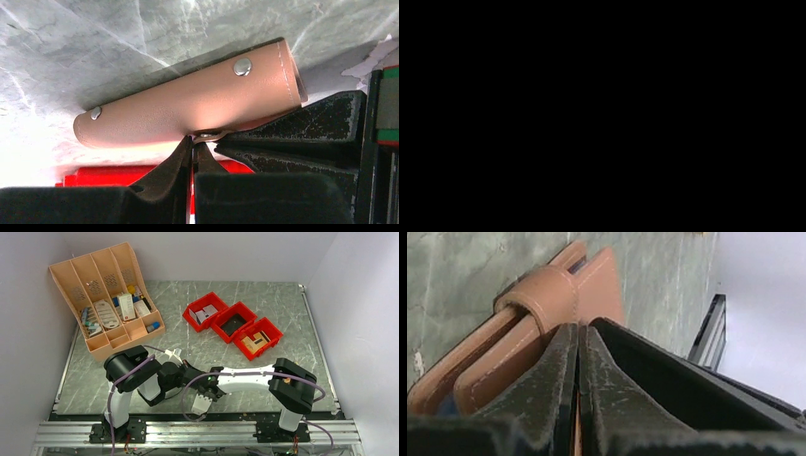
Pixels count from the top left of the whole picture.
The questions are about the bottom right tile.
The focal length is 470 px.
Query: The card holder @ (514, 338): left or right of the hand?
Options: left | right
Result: left
